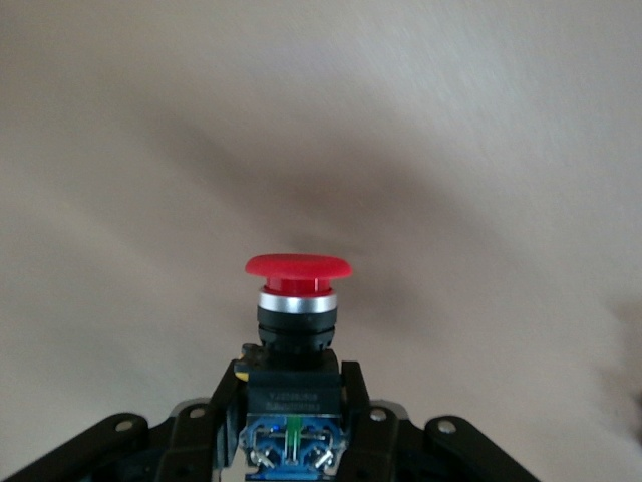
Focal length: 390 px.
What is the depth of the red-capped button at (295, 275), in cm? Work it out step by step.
Real span ≈ 3.3 cm
Opposite edges: (259, 275), (348, 275)
Span in the image = 348 - 259 = 89 px
Distance from the camera = focal length * real span / span in the image = 390 * 3.3 / 89 = 14.5 cm
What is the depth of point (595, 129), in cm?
17.0
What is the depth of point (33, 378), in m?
0.27
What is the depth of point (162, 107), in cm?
19.5
